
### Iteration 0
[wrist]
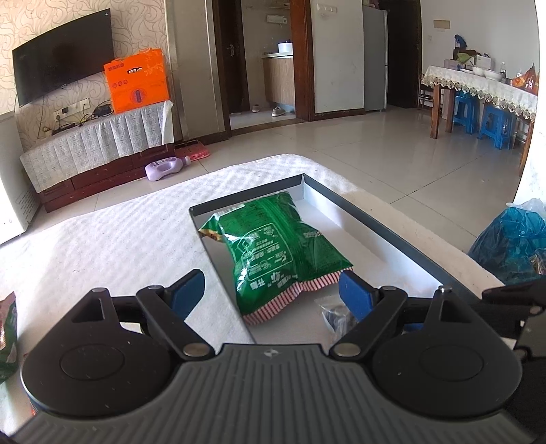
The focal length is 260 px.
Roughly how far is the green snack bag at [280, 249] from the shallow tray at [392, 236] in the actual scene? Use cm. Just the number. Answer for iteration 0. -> 11.9

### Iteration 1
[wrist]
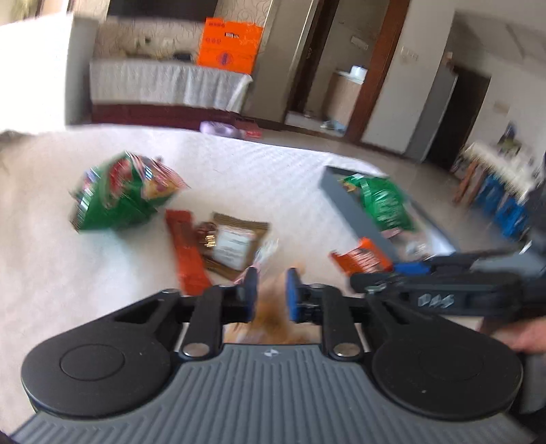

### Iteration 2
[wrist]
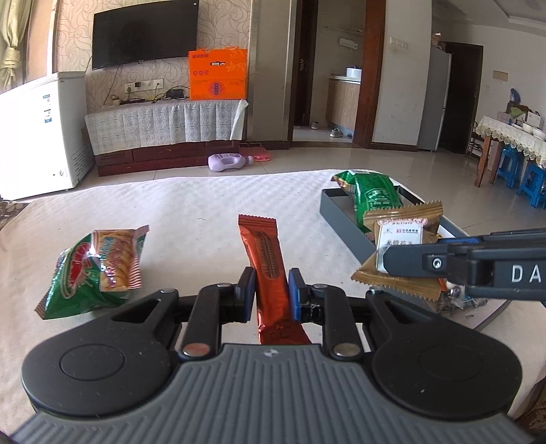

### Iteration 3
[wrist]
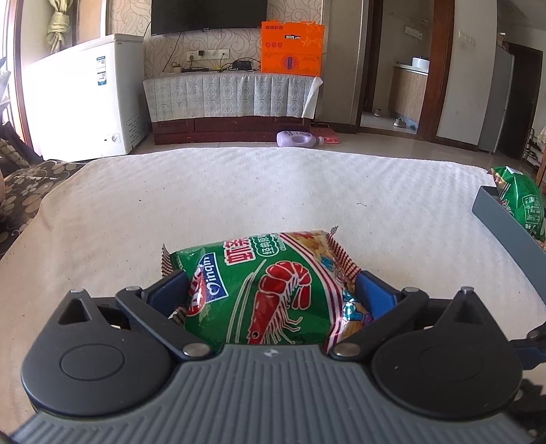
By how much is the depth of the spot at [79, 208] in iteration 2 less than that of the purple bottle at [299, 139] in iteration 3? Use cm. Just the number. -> 126.4
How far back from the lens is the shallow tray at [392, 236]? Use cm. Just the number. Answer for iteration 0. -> 23.4

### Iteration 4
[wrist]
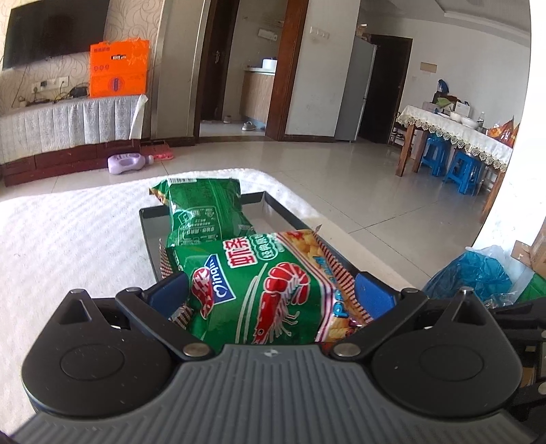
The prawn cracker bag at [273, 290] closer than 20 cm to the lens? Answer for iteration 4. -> Yes.
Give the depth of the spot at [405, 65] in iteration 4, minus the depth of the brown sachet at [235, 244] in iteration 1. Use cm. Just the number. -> 321.5
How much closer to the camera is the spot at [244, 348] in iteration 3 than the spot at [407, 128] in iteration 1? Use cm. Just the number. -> 278.6
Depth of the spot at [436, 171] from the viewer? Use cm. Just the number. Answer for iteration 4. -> 290.9
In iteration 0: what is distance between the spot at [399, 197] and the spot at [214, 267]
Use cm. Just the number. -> 123.4
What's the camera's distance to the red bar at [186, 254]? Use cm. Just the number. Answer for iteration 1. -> 23.2
